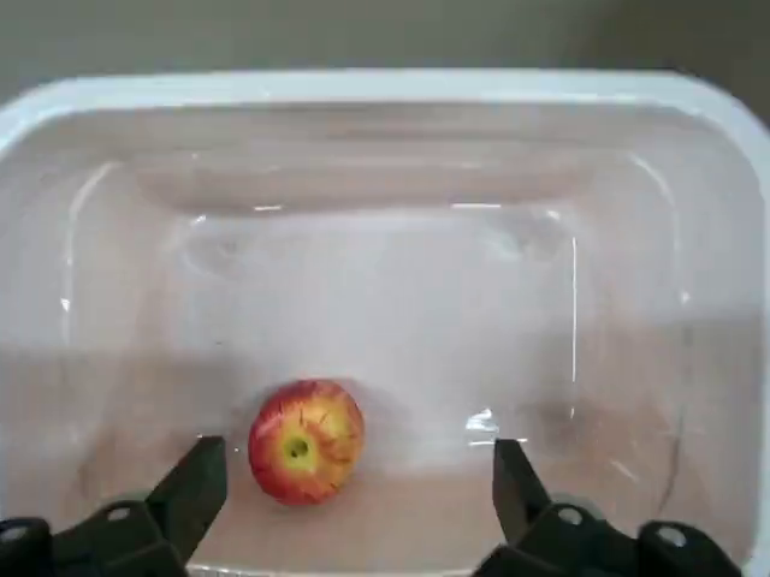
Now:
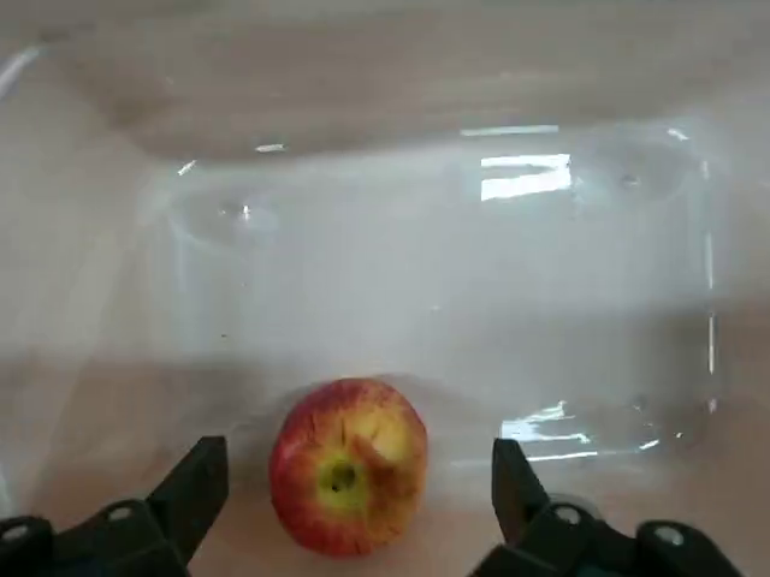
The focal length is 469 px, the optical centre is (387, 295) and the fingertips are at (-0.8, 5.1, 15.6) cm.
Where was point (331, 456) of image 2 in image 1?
[292, 433]
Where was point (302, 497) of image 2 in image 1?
[270, 461]
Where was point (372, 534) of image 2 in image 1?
[318, 488]
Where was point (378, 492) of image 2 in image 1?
[323, 458]
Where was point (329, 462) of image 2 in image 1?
[290, 437]
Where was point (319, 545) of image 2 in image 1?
[281, 494]
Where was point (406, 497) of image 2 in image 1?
[342, 463]
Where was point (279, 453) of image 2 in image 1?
[256, 430]
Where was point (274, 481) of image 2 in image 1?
[252, 450]
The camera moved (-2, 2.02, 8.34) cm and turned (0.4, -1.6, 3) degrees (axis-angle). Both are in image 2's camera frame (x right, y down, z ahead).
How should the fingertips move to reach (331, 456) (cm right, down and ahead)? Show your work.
Same point in image 1: (292, 433)
Lens distortion: small
Corrected for the turn = (292, 433) rotated by (-0.4, 1.6, -3) degrees = (313, 440)
Shift in x = 313 − 331 = -18 px
Pixels from centre = 313 − 387 = -74 px
Depth = (focal length × move right − pixels from centre × move ahead) ÷ shift = (469 × (-2) − (-74) × 8.34) ÷ (-18) = (-938 − (-617.16)) ÷ (-18) = -320.84 ÷ (-18) = 17.8 cm
Right of the camera = (x − centre x) × depth ÷ focal length = (331 − 387) × 17.8 ÷ 469 = -2.1 cm
Down from the camera = (y − centre y) × depth ÷ focal length = (456 − 295) × 17.8 ÷ 469 = 6.1 cm
Offset = (right, down, depth) − fingertips = (-2.1, 6.1, 17.8) − (-0.8, 5.1, 15.6) = (-1.3, 1.0, 2.2) cm
Between the fingers? no
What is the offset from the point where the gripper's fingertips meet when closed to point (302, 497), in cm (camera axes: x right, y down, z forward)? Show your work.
Same point in image 1: (270, 461)
Lens distortion: small
Corrected for the turn = (270, 461) rotated by (-0.4, 1.6, -3) degrees = (292, 469)
Shift in y = 469 − 497 = -28 px
Pixels from centre = 469 − 295 = 174 px
Depth = (focal length × move down − pixels from centre × move ahead) ÷ shift = (469 × 2.02 − 174 × 8.34) ÷ (-28) = (947.38 − 1451.16) ÷ (-28) = -503.78 ÷ (-28) = 18.0 cm
Right of the camera = (x − centre x) × depth ÷ focal length = (302 − 387) × 18.0 ÷ 469 = -3.3 cm
Down from the camera = (y − centre y) × depth ÷ focal length = (497 − 295) × 18.0 ÷ 469 = 7.8 cm
Offset = (right, down, depth) − fingertips = (-3.3, 7.8, 18.0) − (-0.8, 5.1, 15.6) = (-2.5, 2.7, 2.4) cm
Between the fingers? no
